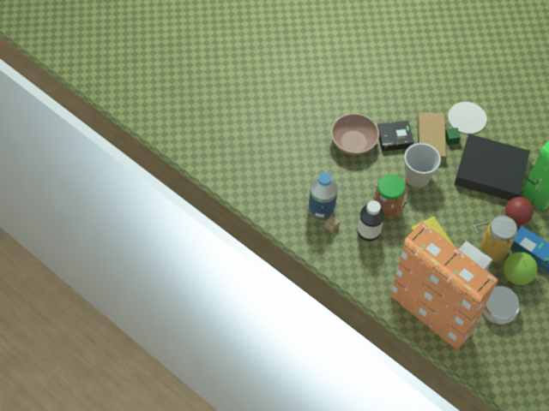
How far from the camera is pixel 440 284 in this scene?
2052 mm

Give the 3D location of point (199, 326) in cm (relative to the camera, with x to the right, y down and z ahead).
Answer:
(-18.9, 30.6, 248.0)

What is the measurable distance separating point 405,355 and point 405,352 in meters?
0.011

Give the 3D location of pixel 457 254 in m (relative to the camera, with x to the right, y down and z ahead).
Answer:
(0.373, 0.101, 2.004)

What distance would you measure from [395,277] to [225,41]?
0.815 meters

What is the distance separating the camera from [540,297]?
227.3cm

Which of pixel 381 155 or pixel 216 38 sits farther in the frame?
pixel 216 38

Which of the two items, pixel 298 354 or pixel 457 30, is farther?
pixel 457 30

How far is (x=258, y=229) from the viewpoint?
7.770 ft

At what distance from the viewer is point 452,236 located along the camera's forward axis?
92.54 inches

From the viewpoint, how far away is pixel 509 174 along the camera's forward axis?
2.397m

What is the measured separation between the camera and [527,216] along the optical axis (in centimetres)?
232.1

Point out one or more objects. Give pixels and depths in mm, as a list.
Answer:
- jar (498, 238): 2223 mm
- cup (420, 163): 2433 mm

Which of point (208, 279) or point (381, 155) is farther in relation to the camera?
point (381, 155)

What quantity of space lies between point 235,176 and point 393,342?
0.972 meters

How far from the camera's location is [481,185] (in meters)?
2.386

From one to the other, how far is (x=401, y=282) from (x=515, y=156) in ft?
1.615

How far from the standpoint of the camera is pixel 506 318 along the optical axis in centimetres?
221.0
